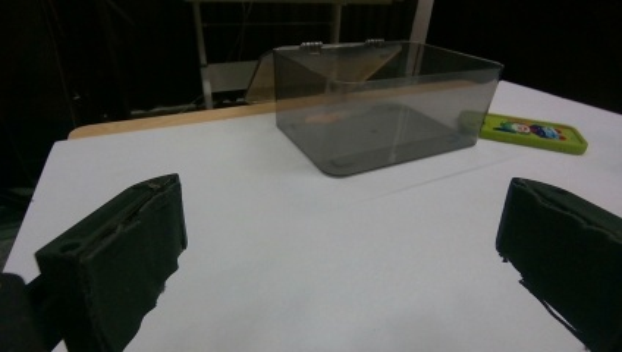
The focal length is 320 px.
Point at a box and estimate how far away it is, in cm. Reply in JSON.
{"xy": [383, 101], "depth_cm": 30.1}
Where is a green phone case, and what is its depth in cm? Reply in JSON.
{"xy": [543, 135], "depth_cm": 41.5}
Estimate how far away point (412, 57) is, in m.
0.483
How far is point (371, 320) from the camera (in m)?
0.193
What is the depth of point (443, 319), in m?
0.195
